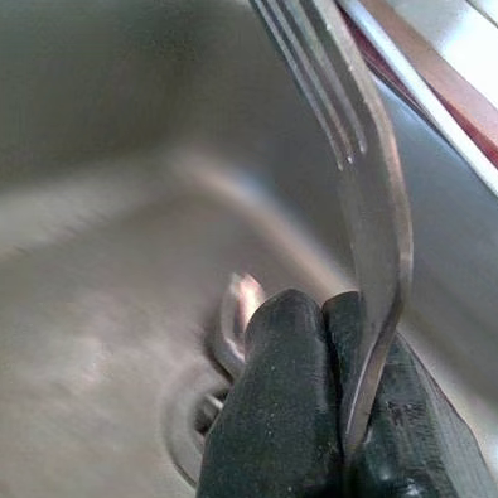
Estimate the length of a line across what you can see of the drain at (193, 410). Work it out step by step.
True span ≈ 6.2 cm
Endpoints: (175, 465), (209, 366)
Apparent span = √((209 − 175)² + (465 − 366)²) = 105 px
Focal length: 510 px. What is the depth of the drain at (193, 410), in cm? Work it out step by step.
Distance from the camera = focal length × true span / apparent span = 510 × 6.2 / 105 = 30.1 cm
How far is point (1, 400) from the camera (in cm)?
25.2
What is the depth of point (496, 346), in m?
0.337
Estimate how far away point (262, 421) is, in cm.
6.1
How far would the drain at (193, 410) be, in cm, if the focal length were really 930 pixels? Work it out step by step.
Distance from the camera = focal length × true span / apparent span = 930 × 6.2 / 105 = 54.9 cm
